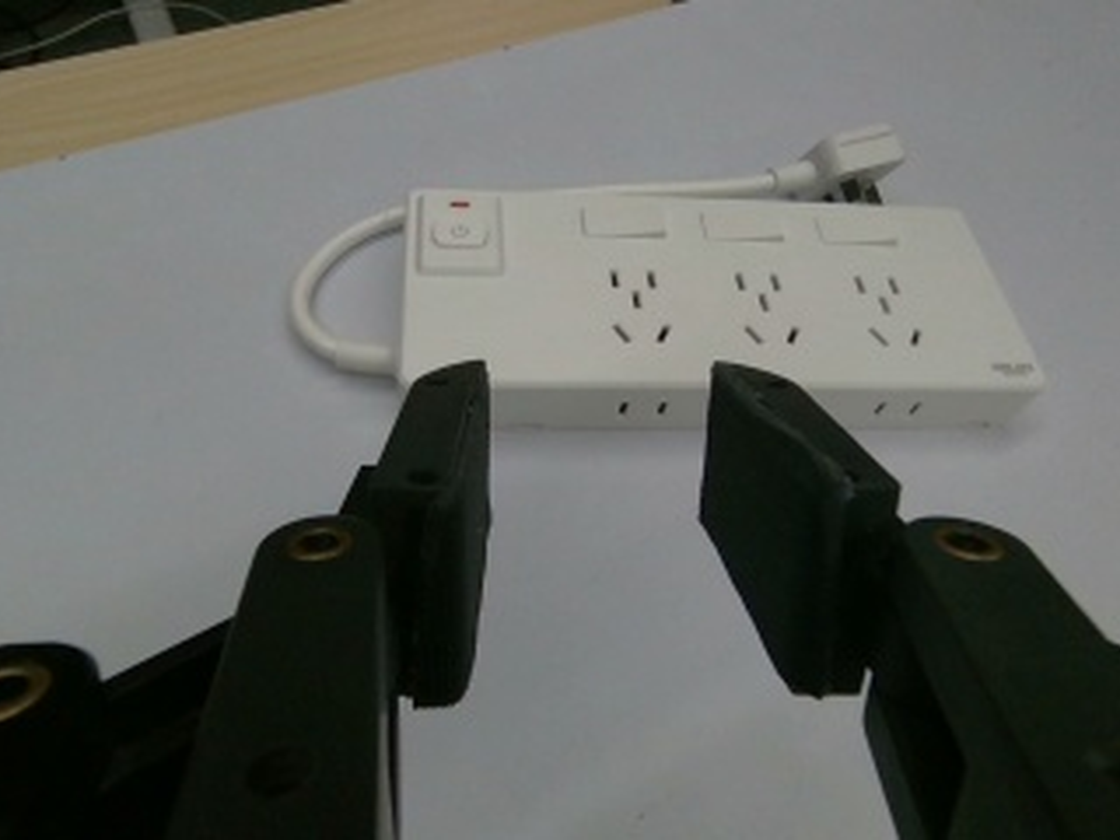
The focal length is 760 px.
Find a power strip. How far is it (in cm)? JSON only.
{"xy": [593, 288], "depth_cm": 25.3}
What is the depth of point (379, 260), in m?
0.28
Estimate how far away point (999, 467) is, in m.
0.25
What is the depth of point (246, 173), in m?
0.30
